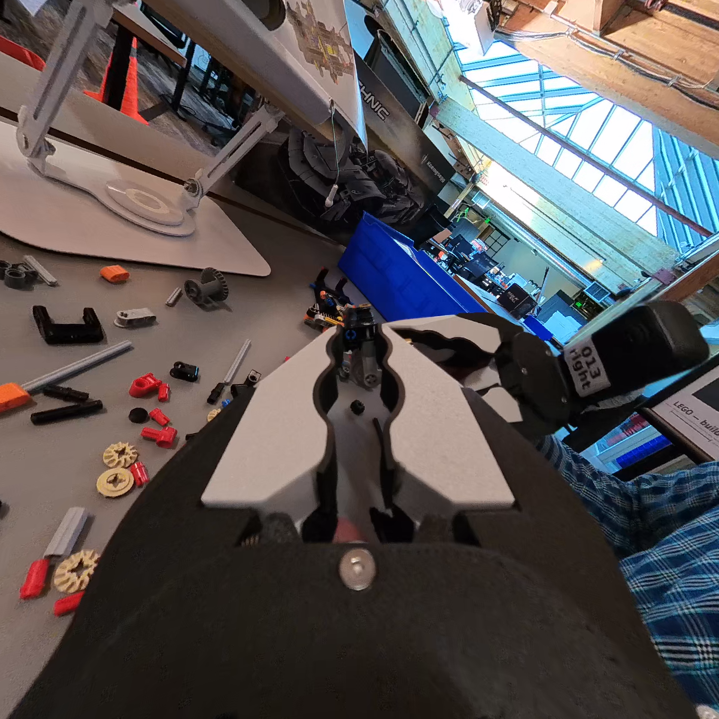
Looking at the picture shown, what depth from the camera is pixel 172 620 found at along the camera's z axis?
4.4cm

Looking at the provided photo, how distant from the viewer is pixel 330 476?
75mm

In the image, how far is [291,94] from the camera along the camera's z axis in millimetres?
258

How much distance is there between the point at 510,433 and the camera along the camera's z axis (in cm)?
7.9

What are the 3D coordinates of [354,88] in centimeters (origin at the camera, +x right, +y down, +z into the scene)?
(-0.6, -31.6, 35.1)

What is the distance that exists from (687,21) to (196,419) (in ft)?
16.697

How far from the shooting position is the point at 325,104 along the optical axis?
282mm

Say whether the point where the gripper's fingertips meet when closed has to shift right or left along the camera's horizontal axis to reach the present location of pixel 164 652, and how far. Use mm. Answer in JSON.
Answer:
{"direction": "left", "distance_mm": 26}

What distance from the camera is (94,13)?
17.0 centimetres

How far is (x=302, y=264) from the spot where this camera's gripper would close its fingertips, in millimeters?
342

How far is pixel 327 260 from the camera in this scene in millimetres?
542

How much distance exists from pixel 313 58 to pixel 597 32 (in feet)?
15.844

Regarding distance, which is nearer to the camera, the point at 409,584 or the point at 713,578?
the point at 409,584

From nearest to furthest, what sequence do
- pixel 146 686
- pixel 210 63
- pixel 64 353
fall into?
pixel 146 686 < pixel 64 353 < pixel 210 63

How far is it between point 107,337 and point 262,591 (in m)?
0.196

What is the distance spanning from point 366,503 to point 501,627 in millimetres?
185

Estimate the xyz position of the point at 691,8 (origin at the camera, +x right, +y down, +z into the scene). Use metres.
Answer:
(2.829, -2.998, 2.574)

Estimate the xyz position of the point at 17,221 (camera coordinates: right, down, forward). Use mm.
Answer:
(-219, -88, 193)

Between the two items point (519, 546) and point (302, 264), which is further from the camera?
point (302, 264)

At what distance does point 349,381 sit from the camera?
312 millimetres

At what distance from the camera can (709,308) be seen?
4924mm

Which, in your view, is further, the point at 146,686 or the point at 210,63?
the point at 210,63

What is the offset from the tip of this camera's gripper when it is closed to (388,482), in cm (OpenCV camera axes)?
(2.3, 11.2, 8.5)

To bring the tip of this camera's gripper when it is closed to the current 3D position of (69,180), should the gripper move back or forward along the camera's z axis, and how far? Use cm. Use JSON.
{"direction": "forward", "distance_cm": 9.1}

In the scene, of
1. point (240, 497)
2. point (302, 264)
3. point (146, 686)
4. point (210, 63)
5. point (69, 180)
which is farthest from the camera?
point (210, 63)

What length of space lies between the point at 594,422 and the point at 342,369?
5.581 ft
